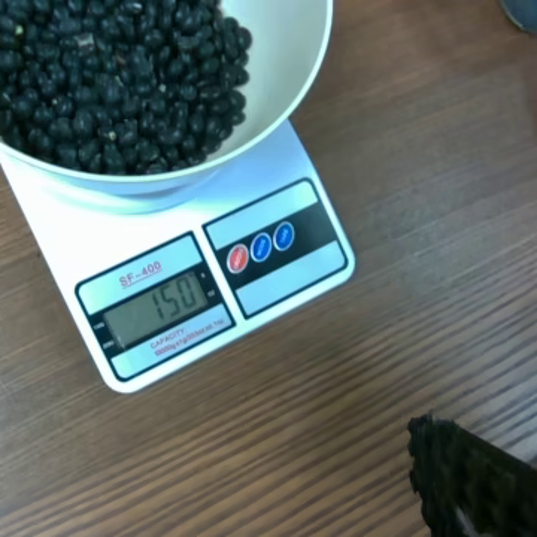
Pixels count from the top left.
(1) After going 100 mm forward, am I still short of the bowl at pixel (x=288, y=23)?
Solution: Yes.
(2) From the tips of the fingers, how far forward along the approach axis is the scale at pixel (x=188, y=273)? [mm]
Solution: It's 159 mm.
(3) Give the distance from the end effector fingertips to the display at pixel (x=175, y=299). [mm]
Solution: 161 mm.
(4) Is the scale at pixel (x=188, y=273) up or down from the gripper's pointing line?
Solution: In the gripper's own frame, the vertical direction toward the scale at pixel (x=188, y=273) is down.
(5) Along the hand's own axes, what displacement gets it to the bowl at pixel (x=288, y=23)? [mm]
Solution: Using the gripper's own axes, the move from the fingertips to the bowl at pixel (x=288, y=23) is 42 mm to the right, 76 mm up and 182 mm forward.
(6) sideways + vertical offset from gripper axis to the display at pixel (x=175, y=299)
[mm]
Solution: It's 12 mm to the left and 54 mm down in the gripper's frame.
